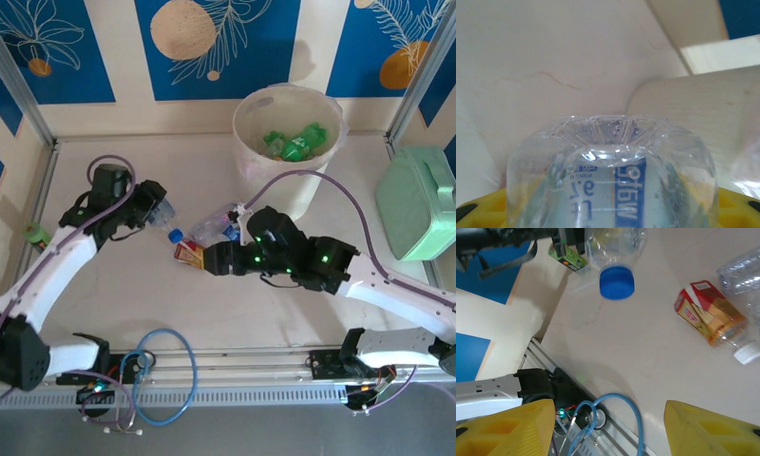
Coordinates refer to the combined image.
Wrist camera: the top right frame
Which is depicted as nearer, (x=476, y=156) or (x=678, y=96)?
(x=476, y=156)

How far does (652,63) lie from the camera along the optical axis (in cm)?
47.3

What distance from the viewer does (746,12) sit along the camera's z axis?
41.8cm

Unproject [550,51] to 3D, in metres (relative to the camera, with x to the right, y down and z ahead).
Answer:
(-0.086, -0.093, 0.278)

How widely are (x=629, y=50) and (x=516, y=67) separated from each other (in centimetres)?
24.5

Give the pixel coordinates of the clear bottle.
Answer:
[612, 176]

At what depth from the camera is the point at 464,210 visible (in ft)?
0.199

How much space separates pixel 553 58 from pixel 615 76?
0.135 m

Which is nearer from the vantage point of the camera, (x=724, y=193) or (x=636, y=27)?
(x=724, y=193)

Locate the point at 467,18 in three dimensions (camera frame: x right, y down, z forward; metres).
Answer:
(-0.157, -0.106, 0.206)

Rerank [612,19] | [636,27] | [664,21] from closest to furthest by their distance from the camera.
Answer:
[612,19] < [636,27] < [664,21]

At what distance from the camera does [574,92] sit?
12.27 inches

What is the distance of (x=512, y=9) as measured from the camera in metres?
0.238

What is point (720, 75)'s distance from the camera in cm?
30.4

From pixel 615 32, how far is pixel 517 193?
0.360m

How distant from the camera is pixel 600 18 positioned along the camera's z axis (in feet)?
1.130

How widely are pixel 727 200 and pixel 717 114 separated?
0.233 m

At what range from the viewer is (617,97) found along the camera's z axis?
38.6cm
